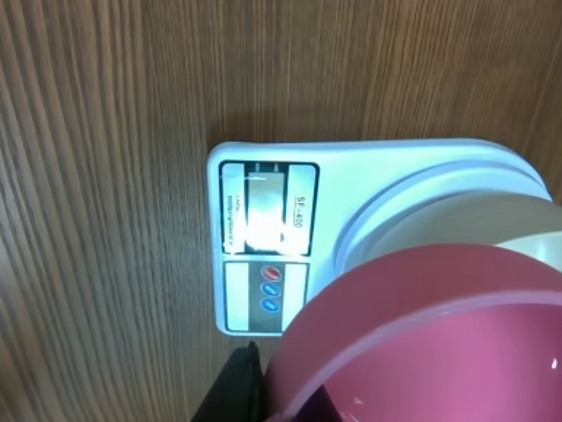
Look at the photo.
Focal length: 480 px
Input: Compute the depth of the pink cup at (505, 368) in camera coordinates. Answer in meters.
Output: Looks like 0.098 m.
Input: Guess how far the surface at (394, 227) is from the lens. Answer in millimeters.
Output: 256 mm.
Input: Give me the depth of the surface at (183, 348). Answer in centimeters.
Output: Approximately 36.9 cm.
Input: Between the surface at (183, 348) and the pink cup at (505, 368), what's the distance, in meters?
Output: I'd say 0.307 m.
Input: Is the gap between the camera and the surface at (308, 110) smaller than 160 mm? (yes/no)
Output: No
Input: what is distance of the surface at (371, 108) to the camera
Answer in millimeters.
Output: It's 272 mm away.
